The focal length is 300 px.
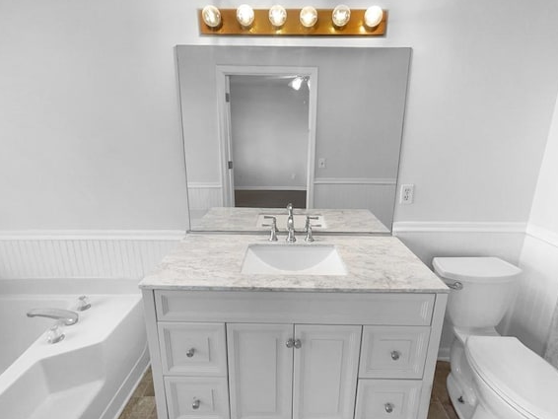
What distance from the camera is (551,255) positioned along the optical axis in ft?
4.82

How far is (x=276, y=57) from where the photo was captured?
1.44 metres

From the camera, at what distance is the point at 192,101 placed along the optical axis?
1.51 m

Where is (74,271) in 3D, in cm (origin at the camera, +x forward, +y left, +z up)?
(175, 119, -36)

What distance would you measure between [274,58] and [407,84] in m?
0.66

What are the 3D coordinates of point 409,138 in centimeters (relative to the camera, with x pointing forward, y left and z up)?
(152, -68, 37)

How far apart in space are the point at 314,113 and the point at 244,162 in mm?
426

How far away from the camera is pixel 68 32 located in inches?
56.4

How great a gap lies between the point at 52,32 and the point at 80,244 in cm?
106

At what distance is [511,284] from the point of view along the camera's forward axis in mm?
1430

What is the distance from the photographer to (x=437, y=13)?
1368 millimetres

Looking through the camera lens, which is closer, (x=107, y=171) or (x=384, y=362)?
(x=384, y=362)

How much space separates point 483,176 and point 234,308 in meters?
1.44

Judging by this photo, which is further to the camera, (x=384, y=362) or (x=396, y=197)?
(x=396, y=197)

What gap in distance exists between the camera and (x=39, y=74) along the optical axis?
1478 mm

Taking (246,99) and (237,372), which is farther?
(246,99)

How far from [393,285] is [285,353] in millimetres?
499

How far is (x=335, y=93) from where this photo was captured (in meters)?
1.47

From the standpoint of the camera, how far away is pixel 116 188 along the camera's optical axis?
5.37ft

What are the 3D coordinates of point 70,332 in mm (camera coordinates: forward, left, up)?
(1456, 1008, -598)

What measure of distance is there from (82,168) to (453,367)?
2.20 metres
